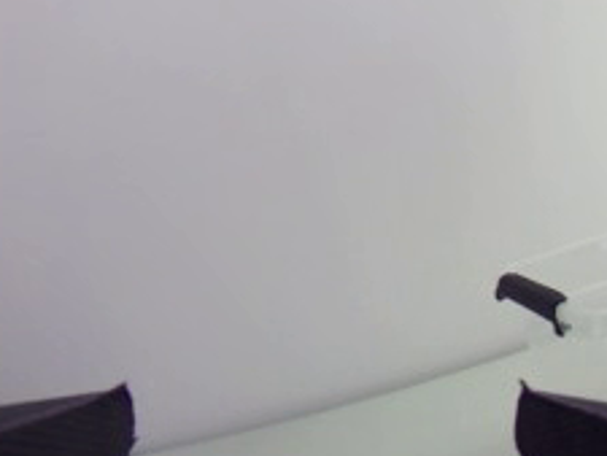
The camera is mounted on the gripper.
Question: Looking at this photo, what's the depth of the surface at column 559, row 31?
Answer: ~0.725 metres

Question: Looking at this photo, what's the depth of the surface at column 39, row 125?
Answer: ~0.729 metres

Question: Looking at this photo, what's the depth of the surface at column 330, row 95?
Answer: ~0.731 metres

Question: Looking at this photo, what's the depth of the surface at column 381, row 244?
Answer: ~0.755 metres

